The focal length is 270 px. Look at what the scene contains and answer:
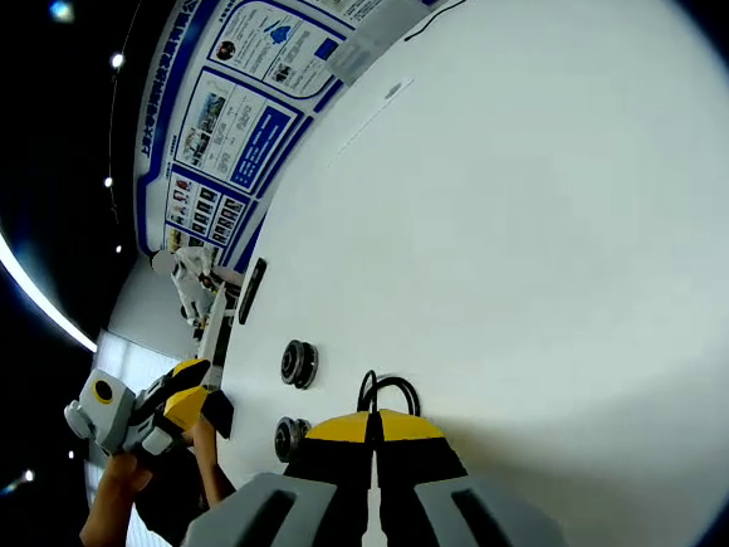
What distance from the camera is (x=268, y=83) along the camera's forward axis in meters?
1.678

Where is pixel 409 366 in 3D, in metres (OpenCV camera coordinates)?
(0.024, 0.051, 0.138)

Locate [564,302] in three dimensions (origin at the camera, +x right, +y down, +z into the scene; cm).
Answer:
(7.9, 1.0, 8.3)

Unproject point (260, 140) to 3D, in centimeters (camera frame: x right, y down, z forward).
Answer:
(-98.7, -126.9, 216.1)

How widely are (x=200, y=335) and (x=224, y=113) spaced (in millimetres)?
2454

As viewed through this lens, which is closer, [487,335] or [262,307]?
[487,335]

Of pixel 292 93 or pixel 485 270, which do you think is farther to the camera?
pixel 292 93

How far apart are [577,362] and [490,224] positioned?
0.084 metres

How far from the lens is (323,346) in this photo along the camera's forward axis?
22.4cm

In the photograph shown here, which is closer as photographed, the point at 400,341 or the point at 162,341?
the point at 400,341

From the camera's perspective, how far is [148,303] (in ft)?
10.965

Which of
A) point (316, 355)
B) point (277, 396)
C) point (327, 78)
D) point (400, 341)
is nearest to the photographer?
point (400, 341)

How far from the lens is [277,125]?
2.043 metres

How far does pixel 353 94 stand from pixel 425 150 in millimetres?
622

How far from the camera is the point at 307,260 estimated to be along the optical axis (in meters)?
0.344

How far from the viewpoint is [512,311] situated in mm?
102

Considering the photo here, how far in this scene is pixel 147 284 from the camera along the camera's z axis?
343.8 centimetres

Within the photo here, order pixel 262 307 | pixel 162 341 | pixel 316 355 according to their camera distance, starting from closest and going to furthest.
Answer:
1. pixel 316 355
2. pixel 262 307
3. pixel 162 341

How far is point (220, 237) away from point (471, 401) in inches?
150.03

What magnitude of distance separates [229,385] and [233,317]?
162.3 cm

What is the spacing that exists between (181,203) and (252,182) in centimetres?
109.8

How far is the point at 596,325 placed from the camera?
0.068 metres

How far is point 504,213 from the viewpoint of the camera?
12.3cm
